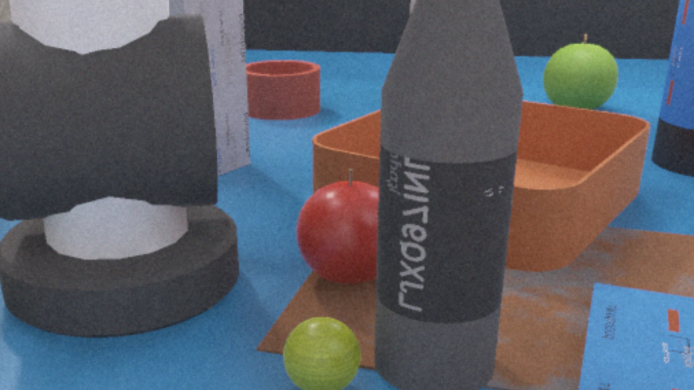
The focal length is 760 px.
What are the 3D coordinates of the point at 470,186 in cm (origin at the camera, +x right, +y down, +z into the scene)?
(5.1, -0.3, 31.6)

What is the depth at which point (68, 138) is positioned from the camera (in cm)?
37.4

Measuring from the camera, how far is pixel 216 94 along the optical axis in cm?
63.3

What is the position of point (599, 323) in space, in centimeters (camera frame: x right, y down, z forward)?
(13.2, 6.7, 39.9)

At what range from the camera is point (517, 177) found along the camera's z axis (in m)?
0.640

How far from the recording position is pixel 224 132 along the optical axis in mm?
650

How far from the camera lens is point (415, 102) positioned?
309 millimetres

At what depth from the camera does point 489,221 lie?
326 millimetres

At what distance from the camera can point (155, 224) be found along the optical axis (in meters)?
0.421

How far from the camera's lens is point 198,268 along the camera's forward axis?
412 mm
